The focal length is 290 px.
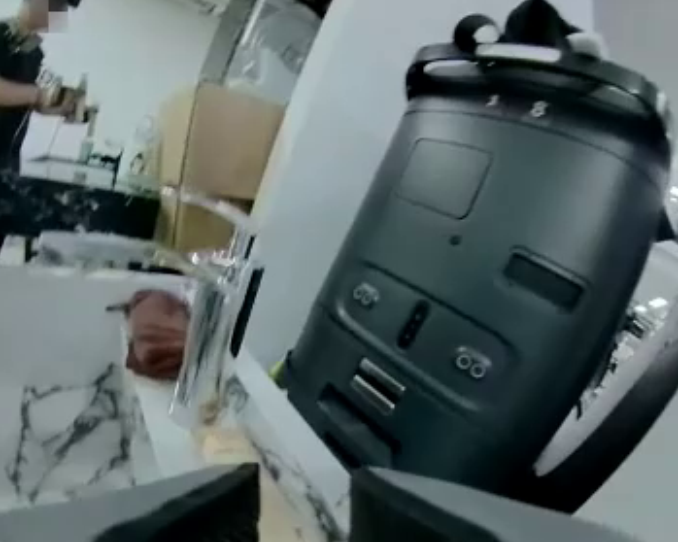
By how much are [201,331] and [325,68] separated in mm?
684

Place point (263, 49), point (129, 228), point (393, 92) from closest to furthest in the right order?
point (129, 228), point (393, 92), point (263, 49)

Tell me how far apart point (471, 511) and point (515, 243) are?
17.28 inches

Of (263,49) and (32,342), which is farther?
(263,49)

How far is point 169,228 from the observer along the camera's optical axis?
27.77 inches

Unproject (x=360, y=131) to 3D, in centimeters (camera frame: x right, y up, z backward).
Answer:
(6.2, 37.7, -78.0)

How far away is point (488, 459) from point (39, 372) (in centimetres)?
68.4

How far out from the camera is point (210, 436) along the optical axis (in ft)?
0.68

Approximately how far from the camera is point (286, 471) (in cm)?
19.2

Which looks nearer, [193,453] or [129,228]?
[193,453]

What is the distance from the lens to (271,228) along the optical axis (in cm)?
72.3

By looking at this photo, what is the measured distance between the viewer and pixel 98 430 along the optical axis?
25.3 centimetres

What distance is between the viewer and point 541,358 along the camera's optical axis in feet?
1.25

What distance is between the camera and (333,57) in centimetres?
63.7

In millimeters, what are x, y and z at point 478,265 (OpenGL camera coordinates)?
(218, 13, -449)

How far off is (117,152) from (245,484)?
64.14 inches

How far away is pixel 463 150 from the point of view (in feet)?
1.60

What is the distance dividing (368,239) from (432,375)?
0.29 m

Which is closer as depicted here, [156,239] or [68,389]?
[68,389]

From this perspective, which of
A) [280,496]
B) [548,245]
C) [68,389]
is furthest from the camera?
[548,245]

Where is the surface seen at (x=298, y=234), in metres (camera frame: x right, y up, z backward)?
(-0.108, 0.100, -0.785)

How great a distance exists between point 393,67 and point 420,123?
1.112 ft

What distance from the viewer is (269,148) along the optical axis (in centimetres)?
74.9
